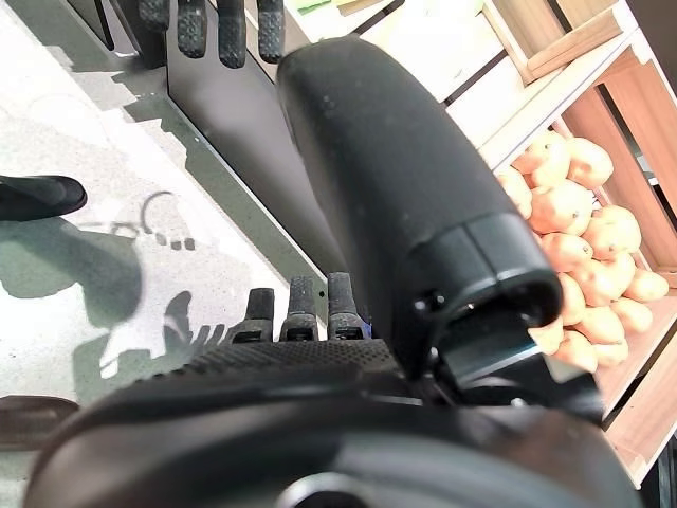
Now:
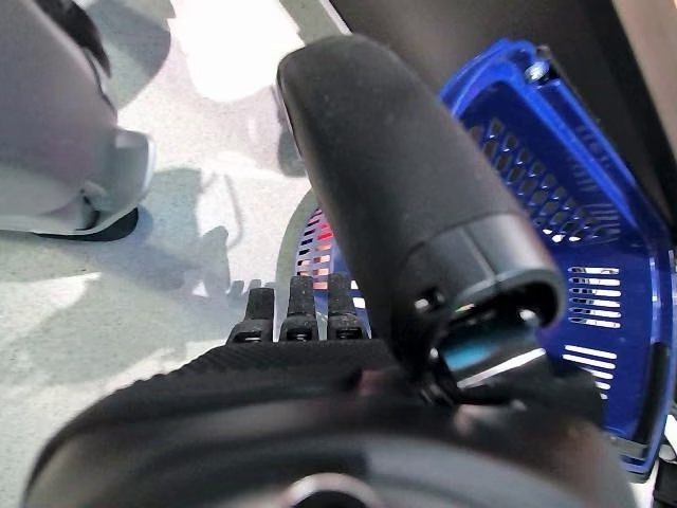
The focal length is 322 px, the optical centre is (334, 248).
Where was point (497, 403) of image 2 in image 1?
on the gripper
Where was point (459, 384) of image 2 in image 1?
on the gripper
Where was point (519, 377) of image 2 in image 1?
on the gripper
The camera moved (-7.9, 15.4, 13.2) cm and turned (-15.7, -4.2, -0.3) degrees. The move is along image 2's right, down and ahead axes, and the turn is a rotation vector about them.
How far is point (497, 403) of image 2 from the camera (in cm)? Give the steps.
Match in image 1: it moves with the camera, so can't triangulate
Estimated depth ≈ 5.3 cm
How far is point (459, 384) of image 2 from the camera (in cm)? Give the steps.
Match in image 1: it moves with the camera, so can't triangulate
Estimated depth ≈ 5.3 cm
